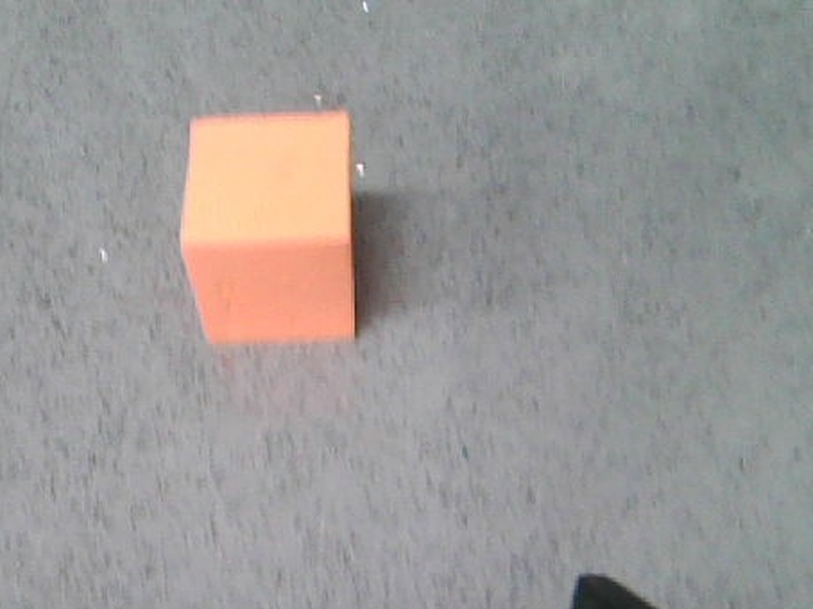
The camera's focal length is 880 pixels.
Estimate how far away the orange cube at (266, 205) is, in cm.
33.1
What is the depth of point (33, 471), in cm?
33.6
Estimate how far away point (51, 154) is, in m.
0.419
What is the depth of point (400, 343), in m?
0.349
